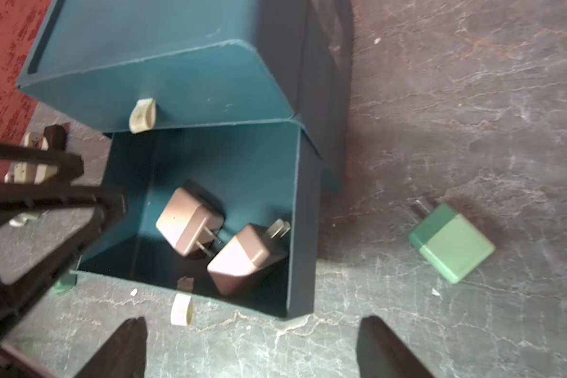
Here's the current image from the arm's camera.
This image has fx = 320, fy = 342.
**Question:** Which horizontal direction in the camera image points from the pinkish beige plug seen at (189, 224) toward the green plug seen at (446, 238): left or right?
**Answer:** Right.

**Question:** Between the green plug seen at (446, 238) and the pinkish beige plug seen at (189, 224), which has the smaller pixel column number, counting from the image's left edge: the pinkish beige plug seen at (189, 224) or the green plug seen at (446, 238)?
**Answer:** The pinkish beige plug.

